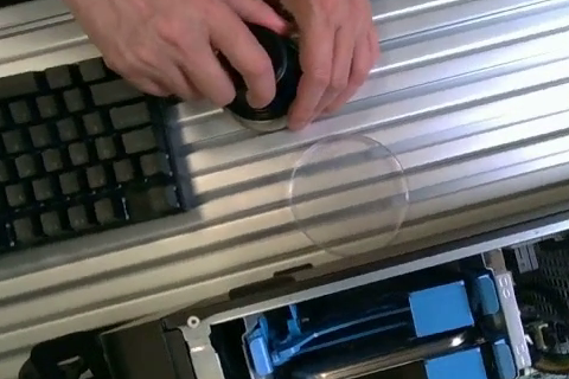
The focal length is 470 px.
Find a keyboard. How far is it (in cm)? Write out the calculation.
Position in the image: (75, 159)
Opposite edges: (47, 70), (81, 234)
Size in the image = sqrt((81 - 47)^2 + (234 - 70)^2) = 167 px
Actual size: about 11.9 cm
Distance = focal length * actual size / size in the image = 470 * 11.9 / 167 = 33.5 cm
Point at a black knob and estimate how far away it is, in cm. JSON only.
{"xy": [280, 49], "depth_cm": 31.5}
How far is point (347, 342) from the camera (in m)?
0.233
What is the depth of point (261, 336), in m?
0.202
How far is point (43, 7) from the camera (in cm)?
35.5
